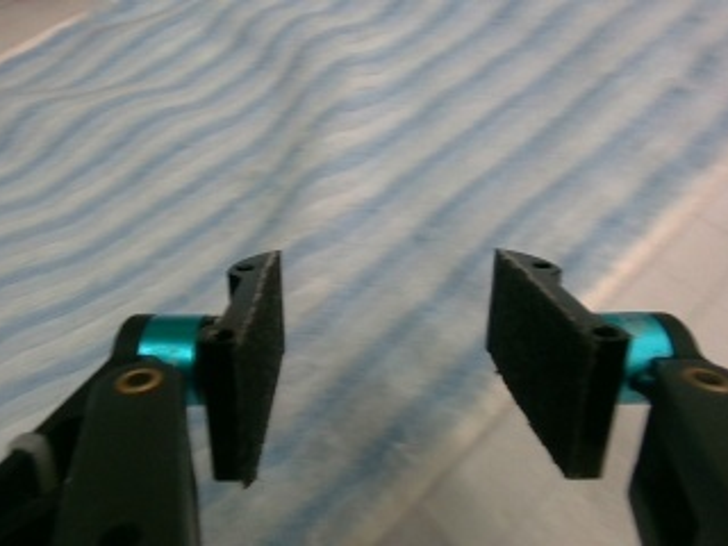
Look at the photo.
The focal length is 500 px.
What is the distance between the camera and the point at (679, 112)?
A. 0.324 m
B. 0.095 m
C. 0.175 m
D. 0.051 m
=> C. 0.175 m
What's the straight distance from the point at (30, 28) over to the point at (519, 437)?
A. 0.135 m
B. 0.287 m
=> B. 0.287 m
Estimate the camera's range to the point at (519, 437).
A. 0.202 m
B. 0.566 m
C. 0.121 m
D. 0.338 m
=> C. 0.121 m
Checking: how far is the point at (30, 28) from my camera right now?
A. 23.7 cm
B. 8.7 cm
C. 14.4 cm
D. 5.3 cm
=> A. 23.7 cm
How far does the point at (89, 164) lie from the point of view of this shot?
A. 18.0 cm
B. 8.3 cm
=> A. 18.0 cm
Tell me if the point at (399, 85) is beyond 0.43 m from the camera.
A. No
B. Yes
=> A. No
